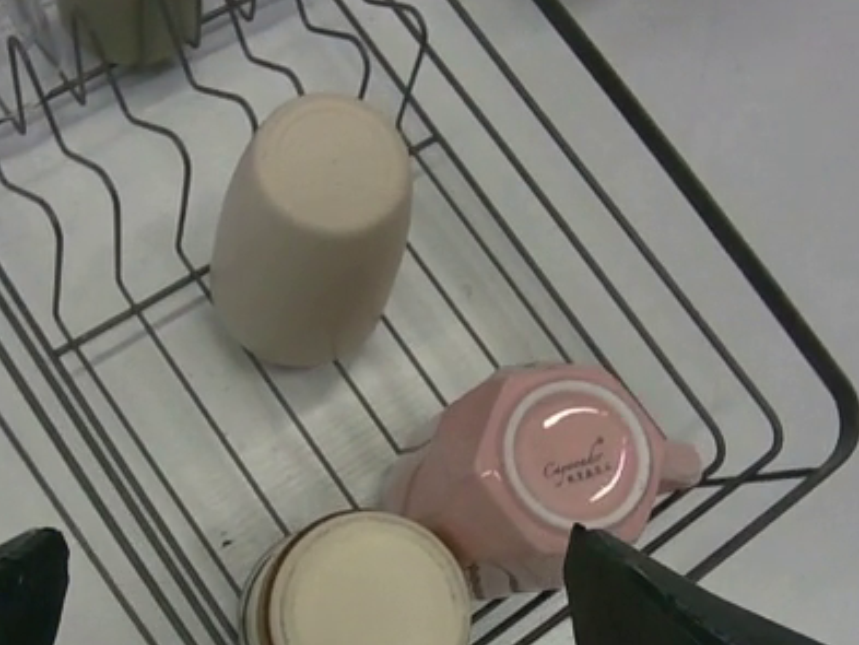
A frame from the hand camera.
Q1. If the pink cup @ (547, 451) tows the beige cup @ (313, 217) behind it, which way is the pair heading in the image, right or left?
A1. right

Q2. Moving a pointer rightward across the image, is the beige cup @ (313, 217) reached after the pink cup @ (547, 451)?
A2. no

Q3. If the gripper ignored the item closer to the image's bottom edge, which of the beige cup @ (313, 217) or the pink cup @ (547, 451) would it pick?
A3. the beige cup

